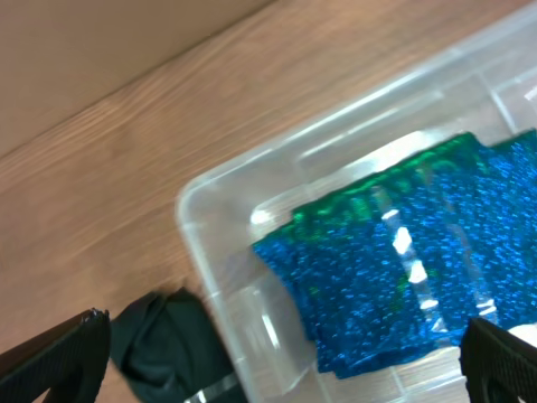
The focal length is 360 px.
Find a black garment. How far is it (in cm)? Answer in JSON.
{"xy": [168, 354], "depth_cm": 38.3}
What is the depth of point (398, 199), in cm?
32.6
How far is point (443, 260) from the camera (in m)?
0.31
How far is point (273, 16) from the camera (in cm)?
42.6
